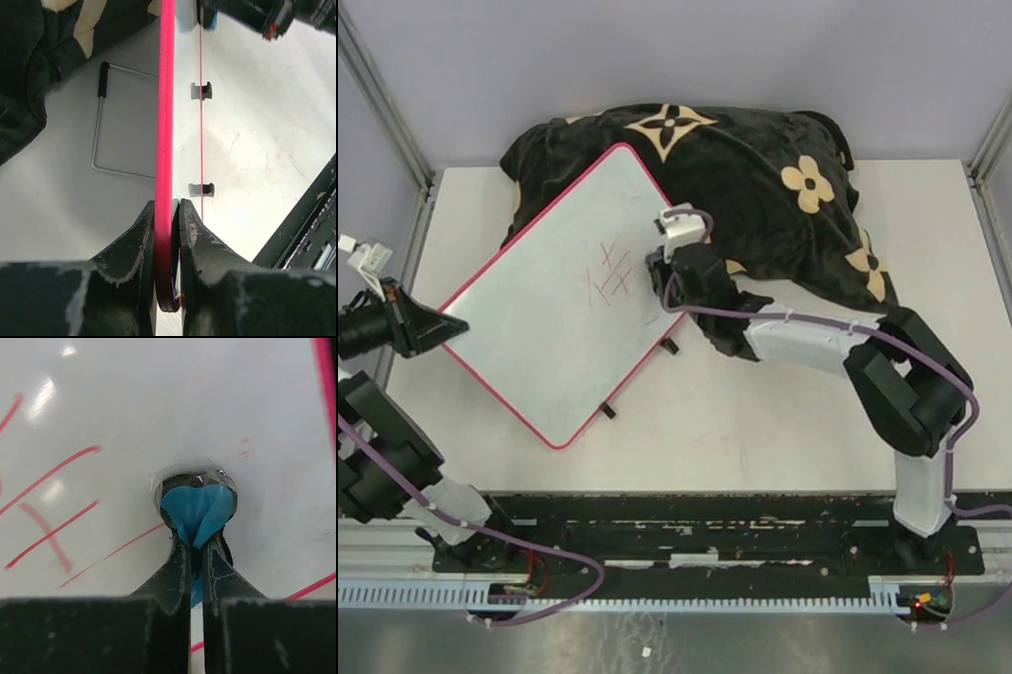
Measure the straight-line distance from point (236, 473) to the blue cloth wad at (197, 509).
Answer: About 3.5 cm.
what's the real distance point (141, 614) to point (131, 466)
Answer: About 11.4 cm.
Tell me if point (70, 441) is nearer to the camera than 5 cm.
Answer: No.
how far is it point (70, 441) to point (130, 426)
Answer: About 2.6 cm.
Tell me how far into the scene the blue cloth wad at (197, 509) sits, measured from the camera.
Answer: About 12.7 cm.
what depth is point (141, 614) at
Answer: About 3.5 cm.
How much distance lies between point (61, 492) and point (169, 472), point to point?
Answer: About 5.0 cm.
